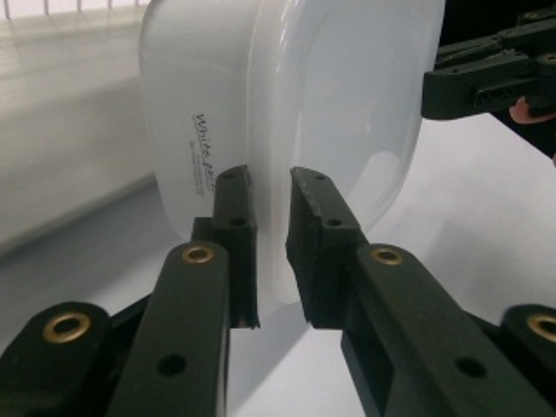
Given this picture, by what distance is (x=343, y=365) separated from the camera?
0.208m

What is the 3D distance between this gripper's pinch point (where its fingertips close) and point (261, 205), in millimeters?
7

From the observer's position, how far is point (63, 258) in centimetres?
17.7

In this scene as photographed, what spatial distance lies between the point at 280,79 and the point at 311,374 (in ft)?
0.510

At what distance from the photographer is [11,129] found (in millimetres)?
188

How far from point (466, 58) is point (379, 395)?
0.566 feet

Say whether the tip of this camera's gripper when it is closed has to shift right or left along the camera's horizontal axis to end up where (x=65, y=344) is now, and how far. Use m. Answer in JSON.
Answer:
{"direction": "left", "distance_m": 0.032}

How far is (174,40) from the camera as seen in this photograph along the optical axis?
11.3 centimetres

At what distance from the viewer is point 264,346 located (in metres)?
0.195

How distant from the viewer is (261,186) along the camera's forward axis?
4.51 inches

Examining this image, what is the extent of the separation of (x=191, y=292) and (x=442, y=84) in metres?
0.156

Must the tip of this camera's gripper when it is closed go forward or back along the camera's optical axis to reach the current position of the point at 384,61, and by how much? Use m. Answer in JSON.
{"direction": "forward", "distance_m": 0.052}

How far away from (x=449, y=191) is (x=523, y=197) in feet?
0.357

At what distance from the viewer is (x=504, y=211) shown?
37.1 centimetres

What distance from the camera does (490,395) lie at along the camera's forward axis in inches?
1.92

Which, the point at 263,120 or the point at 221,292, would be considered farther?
the point at 263,120

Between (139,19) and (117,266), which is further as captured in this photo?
(139,19)

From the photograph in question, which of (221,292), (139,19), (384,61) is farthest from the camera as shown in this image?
(139,19)

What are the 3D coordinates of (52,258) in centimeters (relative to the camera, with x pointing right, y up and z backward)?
(-11.0, -2.4, -17.5)

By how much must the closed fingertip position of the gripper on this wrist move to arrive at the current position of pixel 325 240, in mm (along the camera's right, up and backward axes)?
(10, -5, 30)

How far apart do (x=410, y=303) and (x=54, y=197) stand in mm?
174

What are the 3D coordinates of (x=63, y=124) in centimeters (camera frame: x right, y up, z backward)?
(-12.2, 4.8, -20.3)

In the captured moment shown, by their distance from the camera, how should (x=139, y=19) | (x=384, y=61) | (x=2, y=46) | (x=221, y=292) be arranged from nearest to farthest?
(x=221, y=292), (x=384, y=61), (x=2, y=46), (x=139, y=19)

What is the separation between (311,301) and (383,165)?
12.4 centimetres

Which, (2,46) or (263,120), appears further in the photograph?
(2,46)

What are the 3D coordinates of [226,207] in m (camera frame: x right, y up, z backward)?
(-0.012, 0.000, -0.089)

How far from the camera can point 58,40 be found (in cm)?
24.3
